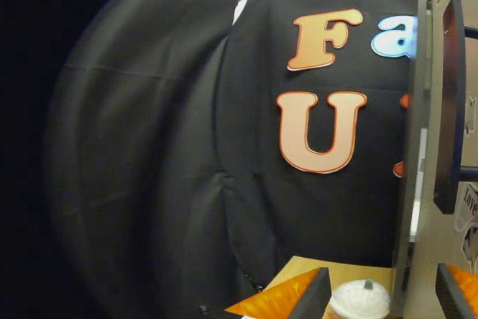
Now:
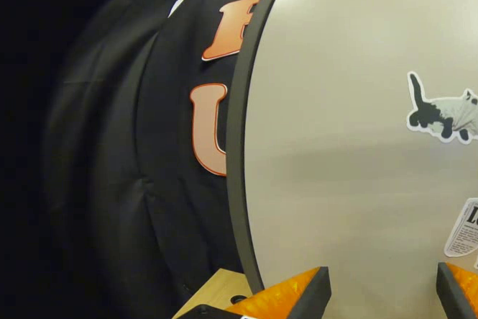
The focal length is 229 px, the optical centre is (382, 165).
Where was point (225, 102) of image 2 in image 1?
[318, 109]
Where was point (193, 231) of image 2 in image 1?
[266, 222]
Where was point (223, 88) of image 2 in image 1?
[313, 97]
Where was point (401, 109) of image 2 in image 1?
out of view
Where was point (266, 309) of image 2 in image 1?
on the gripper
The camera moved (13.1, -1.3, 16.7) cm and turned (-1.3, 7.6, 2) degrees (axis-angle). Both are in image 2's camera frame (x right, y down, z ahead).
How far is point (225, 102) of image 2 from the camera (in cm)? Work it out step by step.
Match in image 1: (318, 109)
Lens distortion: too large to triangulate
Depth by eye ≈ 54.0 cm
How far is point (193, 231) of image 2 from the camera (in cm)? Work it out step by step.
Match in image 1: (266, 222)
Lens distortion: too large to triangulate
Depth by eye ≈ 61.3 cm
